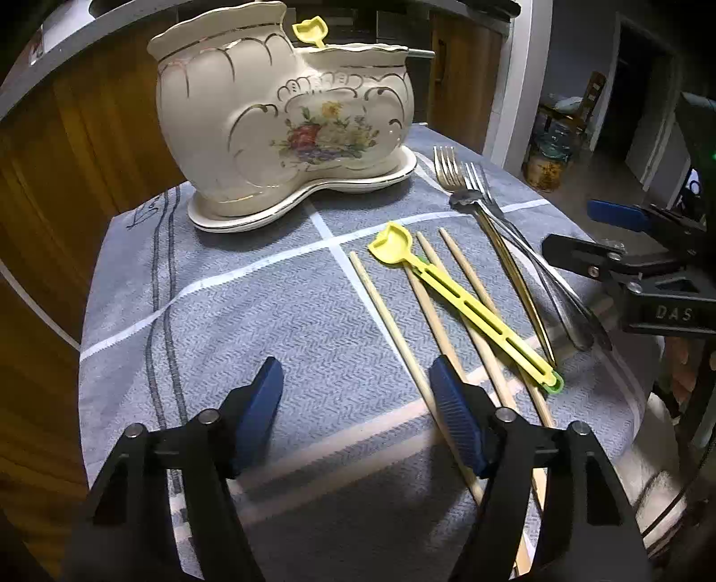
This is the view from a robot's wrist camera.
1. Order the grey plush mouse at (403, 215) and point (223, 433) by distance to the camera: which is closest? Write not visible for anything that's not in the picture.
not visible
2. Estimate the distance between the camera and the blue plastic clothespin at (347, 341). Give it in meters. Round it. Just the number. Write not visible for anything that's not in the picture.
not visible
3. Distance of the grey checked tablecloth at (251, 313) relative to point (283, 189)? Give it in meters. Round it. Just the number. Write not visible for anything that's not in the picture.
0.08
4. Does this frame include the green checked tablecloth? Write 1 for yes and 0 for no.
0
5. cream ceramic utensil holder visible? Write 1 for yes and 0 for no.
1
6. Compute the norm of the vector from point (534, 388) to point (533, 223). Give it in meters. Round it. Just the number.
0.15
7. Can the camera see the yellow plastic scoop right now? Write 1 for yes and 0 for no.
1
